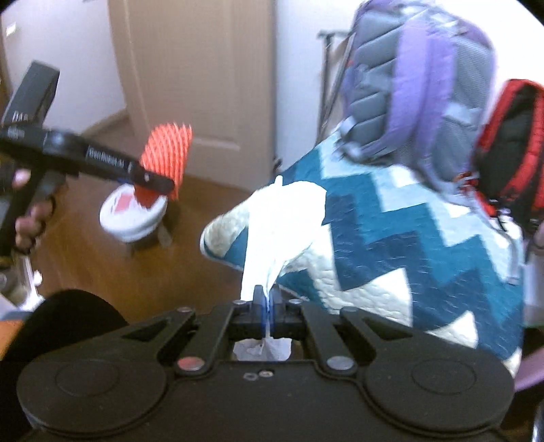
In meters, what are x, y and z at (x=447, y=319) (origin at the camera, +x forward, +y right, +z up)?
(0.300, 0.277, -0.134)

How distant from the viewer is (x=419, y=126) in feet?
1.33

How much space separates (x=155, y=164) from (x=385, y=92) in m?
0.46

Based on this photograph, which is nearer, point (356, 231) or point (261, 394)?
point (261, 394)

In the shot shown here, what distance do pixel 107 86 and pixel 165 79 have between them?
132.3 cm

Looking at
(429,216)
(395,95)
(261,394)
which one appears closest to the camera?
(261,394)

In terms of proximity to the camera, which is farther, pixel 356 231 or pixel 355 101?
pixel 355 101

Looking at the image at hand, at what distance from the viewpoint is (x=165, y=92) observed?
891mm

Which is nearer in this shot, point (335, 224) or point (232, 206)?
point (335, 224)

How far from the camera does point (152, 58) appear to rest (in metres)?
0.78

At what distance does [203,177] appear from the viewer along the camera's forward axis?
119.8 cm

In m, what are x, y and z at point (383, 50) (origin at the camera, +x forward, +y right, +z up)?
(0.357, 0.222, 0.350)

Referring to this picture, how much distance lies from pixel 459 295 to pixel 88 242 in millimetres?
1232

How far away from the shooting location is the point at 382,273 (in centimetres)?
36.3

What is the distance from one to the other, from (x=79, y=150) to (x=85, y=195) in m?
1.31

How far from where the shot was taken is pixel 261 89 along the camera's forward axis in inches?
30.06

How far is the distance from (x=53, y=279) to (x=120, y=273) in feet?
1.22

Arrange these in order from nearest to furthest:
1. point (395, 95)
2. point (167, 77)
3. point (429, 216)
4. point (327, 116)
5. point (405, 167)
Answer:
point (395, 95)
point (429, 216)
point (405, 167)
point (327, 116)
point (167, 77)

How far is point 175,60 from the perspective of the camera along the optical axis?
2.483ft

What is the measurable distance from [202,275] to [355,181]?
566mm

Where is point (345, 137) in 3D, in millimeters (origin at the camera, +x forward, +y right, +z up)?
(558, 186, 228)

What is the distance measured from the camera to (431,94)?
341 mm

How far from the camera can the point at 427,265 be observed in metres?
0.37
